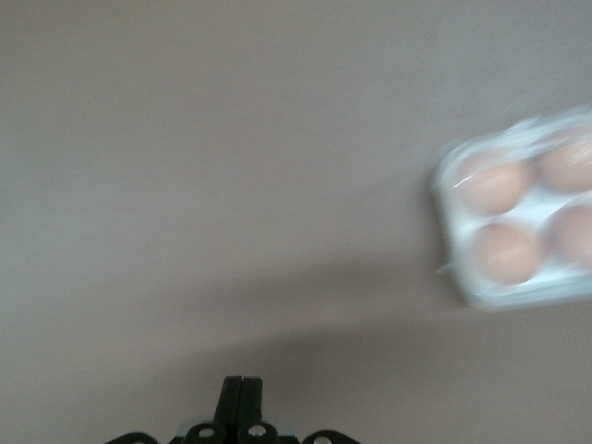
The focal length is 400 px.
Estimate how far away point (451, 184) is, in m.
0.246
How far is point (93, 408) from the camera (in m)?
0.404
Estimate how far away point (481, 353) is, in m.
0.284
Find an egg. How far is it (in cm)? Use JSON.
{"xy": [506, 251], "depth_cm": 22.9}
